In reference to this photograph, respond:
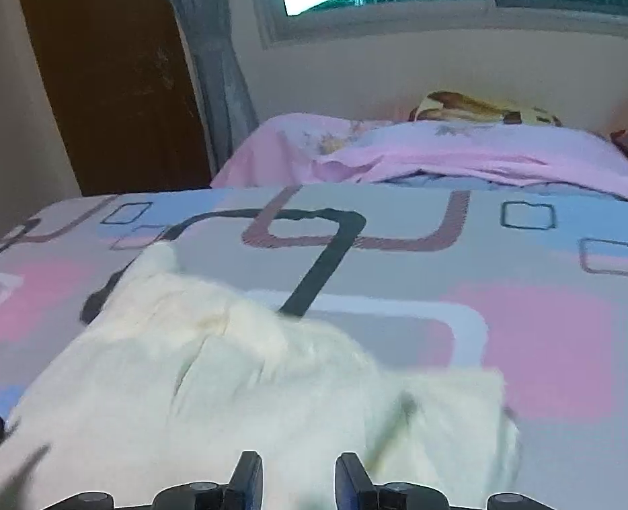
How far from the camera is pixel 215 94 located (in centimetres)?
191.4

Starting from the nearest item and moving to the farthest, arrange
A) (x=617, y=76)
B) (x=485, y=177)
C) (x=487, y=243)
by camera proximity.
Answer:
(x=487, y=243)
(x=485, y=177)
(x=617, y=76)

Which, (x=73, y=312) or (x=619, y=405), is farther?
(x=73, y=312)

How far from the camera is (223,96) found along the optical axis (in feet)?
6.294

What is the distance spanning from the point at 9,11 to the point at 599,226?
9.078 feet

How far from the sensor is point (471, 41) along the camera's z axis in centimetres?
164.1

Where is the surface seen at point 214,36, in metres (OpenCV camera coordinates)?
(-0.373, -0.869, 1.821)

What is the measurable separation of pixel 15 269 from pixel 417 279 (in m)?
0.451

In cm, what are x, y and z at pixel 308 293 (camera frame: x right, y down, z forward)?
(-0.4, 3.0, 38.6)

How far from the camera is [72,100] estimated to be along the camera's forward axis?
2.250 m

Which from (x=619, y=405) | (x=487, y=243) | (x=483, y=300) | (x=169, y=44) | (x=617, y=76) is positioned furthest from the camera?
(x=169, y=44)

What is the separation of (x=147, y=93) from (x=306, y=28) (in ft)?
2.472

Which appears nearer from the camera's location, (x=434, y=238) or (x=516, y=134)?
(x=434, y=238)

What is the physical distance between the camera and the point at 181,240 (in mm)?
499

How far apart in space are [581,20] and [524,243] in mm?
1577

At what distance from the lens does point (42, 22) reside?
2.066 m

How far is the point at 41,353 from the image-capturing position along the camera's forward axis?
35.6cm

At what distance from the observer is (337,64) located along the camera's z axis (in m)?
1.831

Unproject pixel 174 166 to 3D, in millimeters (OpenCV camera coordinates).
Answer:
(-627, -419, 2220)

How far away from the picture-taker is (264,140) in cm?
114.8

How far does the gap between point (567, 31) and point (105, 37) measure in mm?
1868

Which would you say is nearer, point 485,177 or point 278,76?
point 485,177

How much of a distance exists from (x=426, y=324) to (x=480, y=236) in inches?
5.29
